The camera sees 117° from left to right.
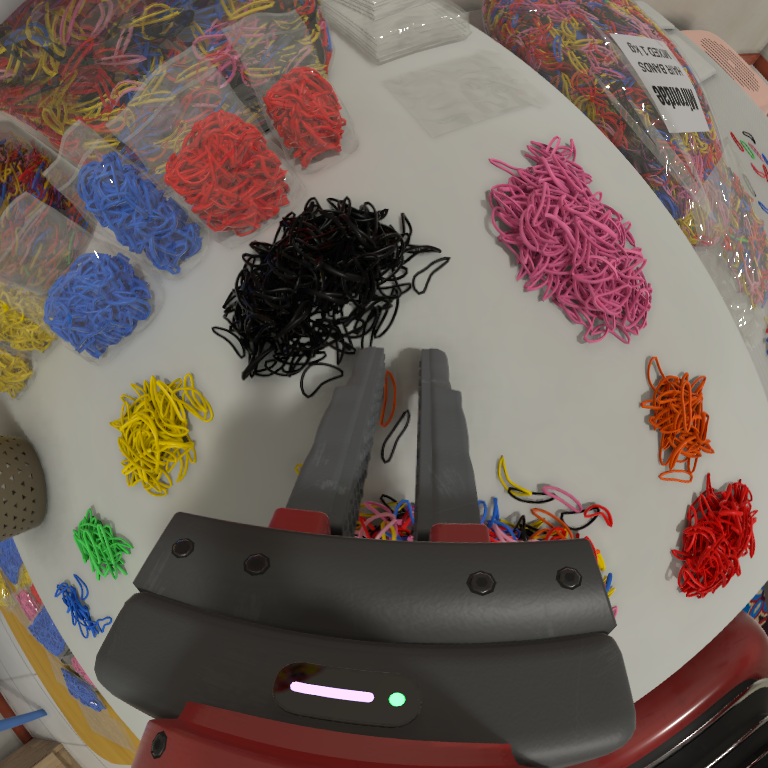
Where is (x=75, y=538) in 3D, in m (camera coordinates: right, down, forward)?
(-0.230, 0.115, 0.196)

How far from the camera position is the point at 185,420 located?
7.52 inches

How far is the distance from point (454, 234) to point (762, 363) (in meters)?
0.306

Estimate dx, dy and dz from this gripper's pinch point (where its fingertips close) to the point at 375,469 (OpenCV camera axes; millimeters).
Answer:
(-13, 52, 18)

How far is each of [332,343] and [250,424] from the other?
6.3 centimetres

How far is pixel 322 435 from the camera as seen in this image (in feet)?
0.348

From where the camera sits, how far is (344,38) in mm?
214

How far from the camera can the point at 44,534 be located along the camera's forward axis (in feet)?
0.666

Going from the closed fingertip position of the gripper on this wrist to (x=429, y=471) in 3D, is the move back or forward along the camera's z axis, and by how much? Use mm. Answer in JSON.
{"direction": "back", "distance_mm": 75}

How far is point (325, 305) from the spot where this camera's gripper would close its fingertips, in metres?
0.049

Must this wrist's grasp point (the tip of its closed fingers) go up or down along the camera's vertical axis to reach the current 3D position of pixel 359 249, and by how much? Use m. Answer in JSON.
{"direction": "up", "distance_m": 0.060}

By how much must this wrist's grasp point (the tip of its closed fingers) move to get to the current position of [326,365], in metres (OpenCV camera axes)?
(-0.037, -0.001, 0.021)

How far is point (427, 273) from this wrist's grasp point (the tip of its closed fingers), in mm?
57

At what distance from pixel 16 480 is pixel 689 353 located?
18.19 inches

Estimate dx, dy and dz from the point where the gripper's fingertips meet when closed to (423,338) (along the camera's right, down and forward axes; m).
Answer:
(0.012, -0.015, 0.021)

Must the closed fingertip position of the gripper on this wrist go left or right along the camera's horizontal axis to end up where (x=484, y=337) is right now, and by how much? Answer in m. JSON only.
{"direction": "right", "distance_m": 0.043}

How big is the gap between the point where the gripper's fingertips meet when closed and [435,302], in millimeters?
44

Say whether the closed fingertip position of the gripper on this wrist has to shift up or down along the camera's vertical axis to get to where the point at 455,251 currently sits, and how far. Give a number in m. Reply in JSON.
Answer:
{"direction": "up", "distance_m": 0.063}

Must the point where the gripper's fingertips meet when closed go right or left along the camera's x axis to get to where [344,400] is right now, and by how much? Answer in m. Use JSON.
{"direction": "left", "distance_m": 0.021}

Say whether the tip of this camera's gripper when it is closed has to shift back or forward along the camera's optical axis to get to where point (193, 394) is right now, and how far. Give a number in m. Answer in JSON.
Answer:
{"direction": "forward", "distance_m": 0.026}
